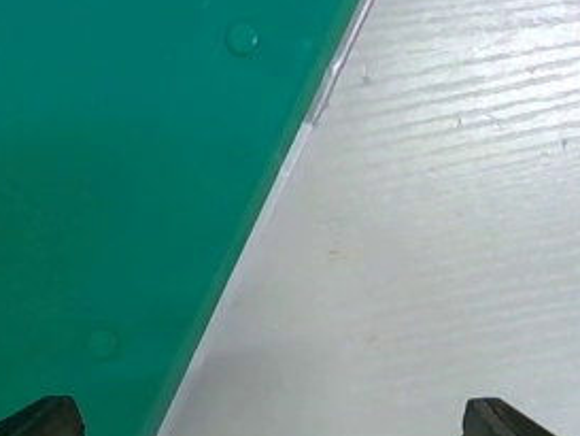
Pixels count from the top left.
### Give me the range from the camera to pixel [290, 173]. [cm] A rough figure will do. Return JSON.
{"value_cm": 23}

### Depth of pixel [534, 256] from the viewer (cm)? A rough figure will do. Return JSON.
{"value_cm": 23}

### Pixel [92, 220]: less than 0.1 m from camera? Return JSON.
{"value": false}

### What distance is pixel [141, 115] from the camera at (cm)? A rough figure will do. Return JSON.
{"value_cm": 21}

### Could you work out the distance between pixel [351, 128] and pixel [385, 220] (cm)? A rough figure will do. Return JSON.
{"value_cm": 3}

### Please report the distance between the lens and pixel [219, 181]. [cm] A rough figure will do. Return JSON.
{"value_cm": 21}

